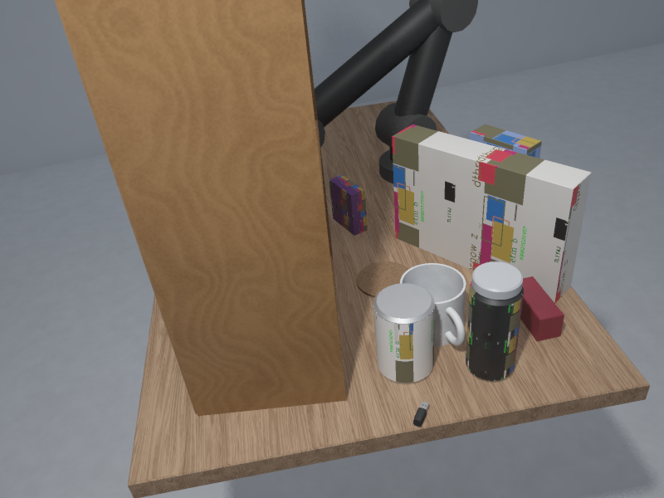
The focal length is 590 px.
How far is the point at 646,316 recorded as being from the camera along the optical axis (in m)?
2.082

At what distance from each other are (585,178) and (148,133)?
1.773 feet

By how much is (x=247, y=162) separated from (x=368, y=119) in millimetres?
948

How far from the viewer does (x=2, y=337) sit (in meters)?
2.306

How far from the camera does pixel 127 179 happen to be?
1.798 ft

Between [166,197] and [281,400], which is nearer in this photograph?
[166,197]

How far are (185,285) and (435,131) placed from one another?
477 millimetres

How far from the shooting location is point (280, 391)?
0.723m

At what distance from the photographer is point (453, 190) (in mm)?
876

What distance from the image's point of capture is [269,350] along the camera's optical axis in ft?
2.239

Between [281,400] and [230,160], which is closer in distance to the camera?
[230,160]

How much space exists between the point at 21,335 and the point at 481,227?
6.752 ft

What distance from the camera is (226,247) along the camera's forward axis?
0.597m

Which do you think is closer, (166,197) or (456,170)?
(166,197)

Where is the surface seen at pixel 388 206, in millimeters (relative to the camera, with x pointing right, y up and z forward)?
(105, 80, 1107)

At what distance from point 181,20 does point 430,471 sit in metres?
1.493

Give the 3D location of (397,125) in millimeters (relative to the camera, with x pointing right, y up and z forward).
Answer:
(124, 232, 1112)

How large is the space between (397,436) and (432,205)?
1.224ft

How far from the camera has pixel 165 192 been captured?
55.8cm

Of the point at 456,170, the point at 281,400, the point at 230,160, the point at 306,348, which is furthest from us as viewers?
the point at 456,170

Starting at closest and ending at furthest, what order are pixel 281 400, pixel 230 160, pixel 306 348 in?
pixel 230 160 < pixel 306 348 < pixel 281 400

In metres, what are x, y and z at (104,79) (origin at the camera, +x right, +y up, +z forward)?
(-0.190, 0.142, 0.494)

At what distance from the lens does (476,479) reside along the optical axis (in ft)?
5.349
